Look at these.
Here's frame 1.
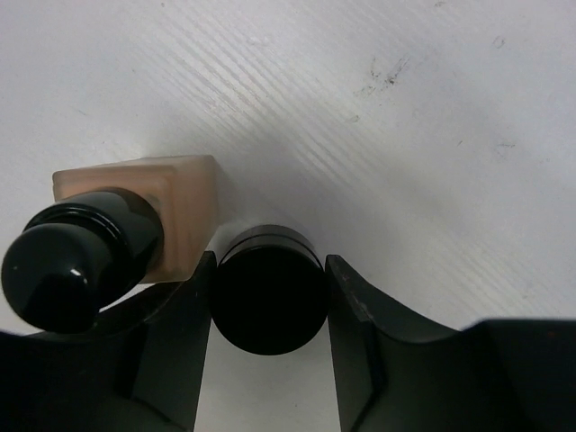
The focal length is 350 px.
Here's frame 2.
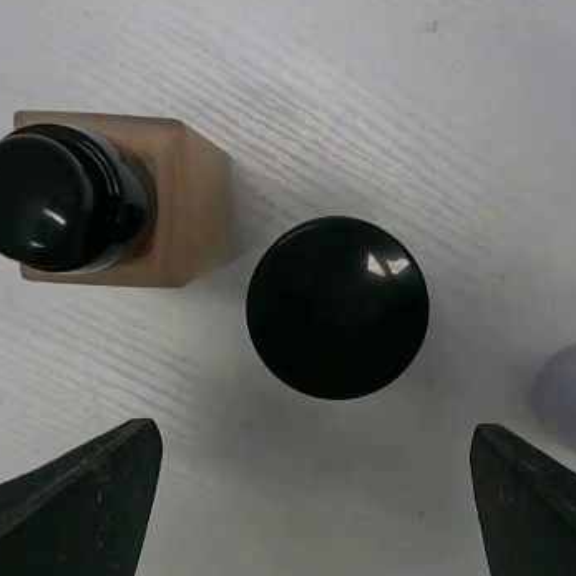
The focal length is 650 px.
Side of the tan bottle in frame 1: left.
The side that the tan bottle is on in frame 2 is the left.
